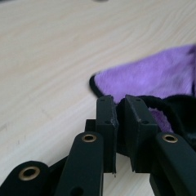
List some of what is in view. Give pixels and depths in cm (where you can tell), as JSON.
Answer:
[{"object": "black hem", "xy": [120, 104]}, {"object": "purple cloth", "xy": [191, 69], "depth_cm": 25.2}]

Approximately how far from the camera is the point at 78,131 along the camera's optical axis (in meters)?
0.201

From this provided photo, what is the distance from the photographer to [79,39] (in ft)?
1.016

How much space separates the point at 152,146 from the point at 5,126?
0.176 meters

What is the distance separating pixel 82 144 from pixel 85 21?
1.071ft

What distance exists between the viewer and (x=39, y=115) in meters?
0.210

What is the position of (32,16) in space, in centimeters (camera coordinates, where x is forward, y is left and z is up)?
(34.0, 12.5, 15.5)

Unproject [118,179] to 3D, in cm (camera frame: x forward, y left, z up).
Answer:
(17.5, -2.0, -8.1)

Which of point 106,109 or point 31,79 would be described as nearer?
point 106,109

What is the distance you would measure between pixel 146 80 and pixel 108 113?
184mm

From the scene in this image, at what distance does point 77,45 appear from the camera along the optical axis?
29.9 centimetres

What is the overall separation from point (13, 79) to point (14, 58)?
44mm

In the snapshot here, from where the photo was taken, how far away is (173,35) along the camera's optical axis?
34.9 centimetres

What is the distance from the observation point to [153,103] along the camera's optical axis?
143mm

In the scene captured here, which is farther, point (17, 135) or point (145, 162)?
point (17, 135)

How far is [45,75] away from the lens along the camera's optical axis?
0.820 feet

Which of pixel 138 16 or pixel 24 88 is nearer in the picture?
pixel 24 88

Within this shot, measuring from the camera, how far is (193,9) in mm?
434
